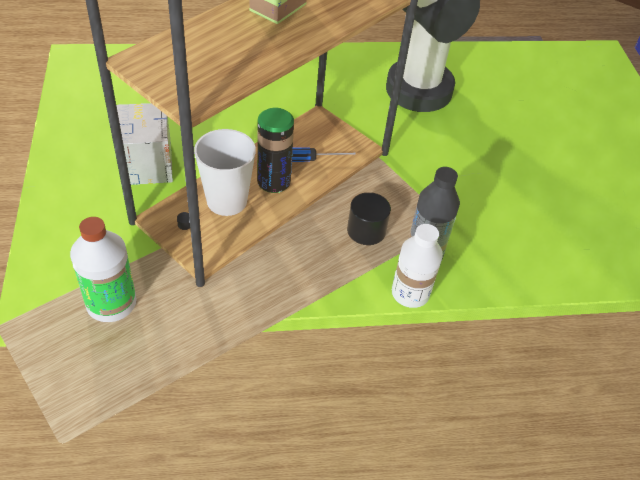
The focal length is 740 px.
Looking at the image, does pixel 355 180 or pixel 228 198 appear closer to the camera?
pixel 228 198

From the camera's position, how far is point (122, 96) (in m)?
1.288

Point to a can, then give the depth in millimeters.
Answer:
(274, 149), 1077 millimeters

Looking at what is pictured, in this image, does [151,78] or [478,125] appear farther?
[478,125]

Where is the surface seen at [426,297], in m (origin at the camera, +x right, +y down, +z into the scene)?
(0.149, 0.081, 1.033)

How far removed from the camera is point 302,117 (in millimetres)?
1272

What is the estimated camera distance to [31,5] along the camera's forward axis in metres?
3.045

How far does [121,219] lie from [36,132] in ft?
0.814

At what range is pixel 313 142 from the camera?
1234 mm

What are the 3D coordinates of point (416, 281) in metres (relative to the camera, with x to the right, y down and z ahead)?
(0.130, 0.056, 0.995)

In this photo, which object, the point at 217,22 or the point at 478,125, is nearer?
the point at 217,22

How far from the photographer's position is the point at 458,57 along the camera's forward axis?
1.432 metres

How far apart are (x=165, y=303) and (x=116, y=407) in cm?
16.3

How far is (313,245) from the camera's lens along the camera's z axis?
1.101 m

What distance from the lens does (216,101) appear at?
847mm

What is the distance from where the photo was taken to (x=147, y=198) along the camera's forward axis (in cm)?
113.9

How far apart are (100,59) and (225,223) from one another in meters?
0.323

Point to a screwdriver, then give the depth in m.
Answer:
(310, 154), 1.188 m

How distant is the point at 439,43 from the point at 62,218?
0.669 metres
